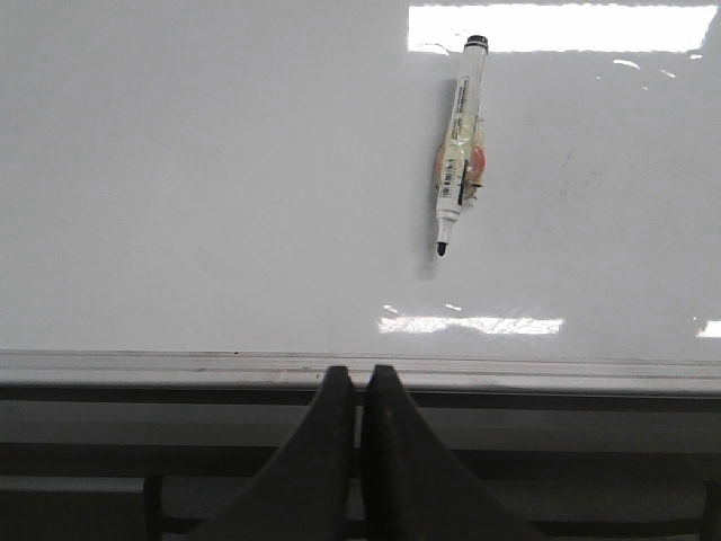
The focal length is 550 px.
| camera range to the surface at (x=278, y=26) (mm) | 370 |
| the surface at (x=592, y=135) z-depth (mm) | 359 |
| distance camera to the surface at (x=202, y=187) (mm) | 344 |
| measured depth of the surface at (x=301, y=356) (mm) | 325 |
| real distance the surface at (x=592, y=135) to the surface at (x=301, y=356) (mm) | 231 |
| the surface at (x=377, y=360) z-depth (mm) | 326 |
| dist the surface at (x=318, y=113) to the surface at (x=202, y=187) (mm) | 87 |
